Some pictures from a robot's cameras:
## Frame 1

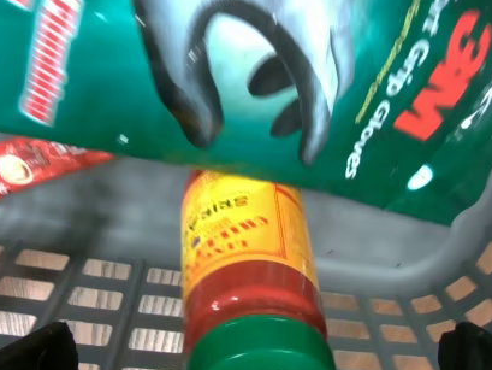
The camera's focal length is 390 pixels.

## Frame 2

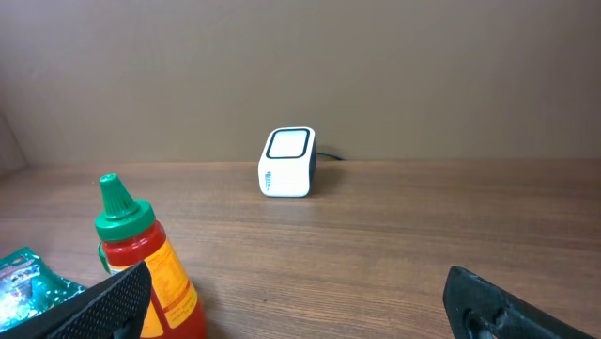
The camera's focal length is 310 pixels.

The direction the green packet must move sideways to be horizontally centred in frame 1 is left.
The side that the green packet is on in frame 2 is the left.
